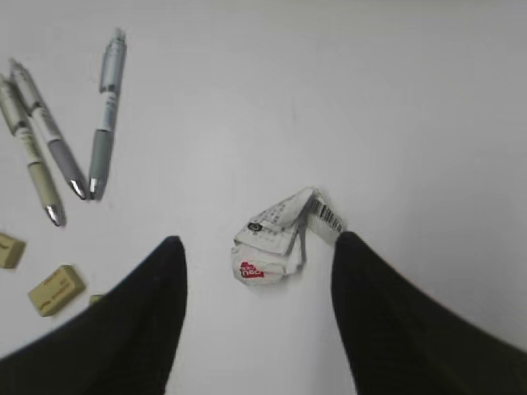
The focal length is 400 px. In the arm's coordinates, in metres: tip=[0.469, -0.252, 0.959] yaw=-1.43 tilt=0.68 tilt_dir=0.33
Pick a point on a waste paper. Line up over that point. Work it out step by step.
Waste paper: pixel (280, 234)
Where the gripper would land: (291, 274)
Gap right in the image: about -0.006 m
Gap up in the image: about 0.026 m
Image right, in the arm's axes = (cos(yaw), sin(yaw)) = (cos(-1.43), sin(-1.43)) = (0.140, -0.990)
Image up, in the arm's axes = (-sin(yaw), cos(yaw)) = (0.990, 0.140)
Move = gap right * image right + gap up * image up = -0.006 * (0.140, -0.990) + 0.026 * (0.990, 0.140) = (0.025, 0.010) m
New position = tip + move = (0.469, -0.252) + (0.025, 0.010) = (0.494, -0.242) m
Distance to move = sqrt(0.025^2 + 0.010^2) = 0.027 m
Lined up to begin with (within 0.02 m)? 0.027 >= 0.02, so no
